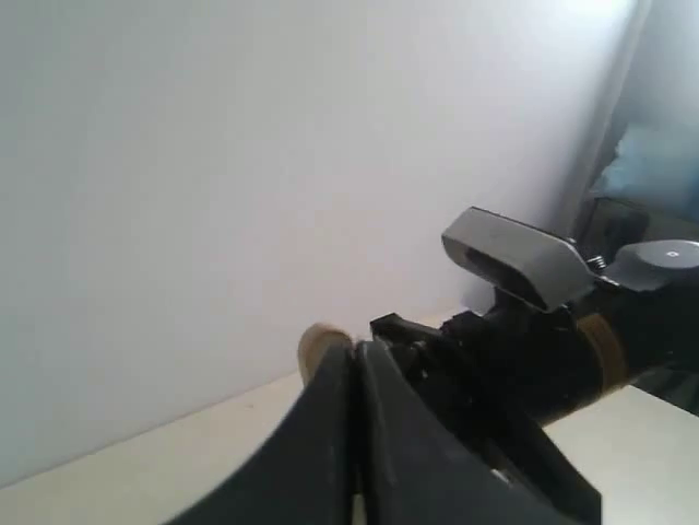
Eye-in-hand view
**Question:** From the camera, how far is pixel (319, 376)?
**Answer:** 9.9 cm

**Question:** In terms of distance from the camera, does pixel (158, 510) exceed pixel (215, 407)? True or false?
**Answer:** False

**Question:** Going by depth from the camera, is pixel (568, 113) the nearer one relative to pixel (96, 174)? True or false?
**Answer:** False

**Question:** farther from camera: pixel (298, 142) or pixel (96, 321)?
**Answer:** Pixel (298, 142)

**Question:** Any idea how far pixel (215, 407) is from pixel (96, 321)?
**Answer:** 21.2 cm

